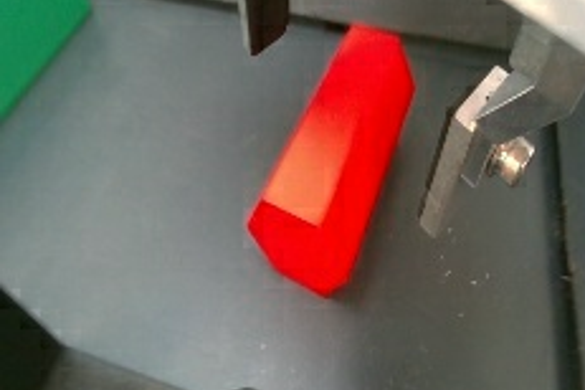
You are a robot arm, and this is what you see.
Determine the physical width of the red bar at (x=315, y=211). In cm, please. roughly 4.8 centimeters
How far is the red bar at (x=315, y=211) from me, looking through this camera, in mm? Estimated at 160 millimeters.
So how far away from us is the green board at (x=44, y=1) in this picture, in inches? It's roughly 11.0 inches from the lens.
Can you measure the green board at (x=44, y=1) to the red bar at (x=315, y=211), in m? roughly 0.250 meters
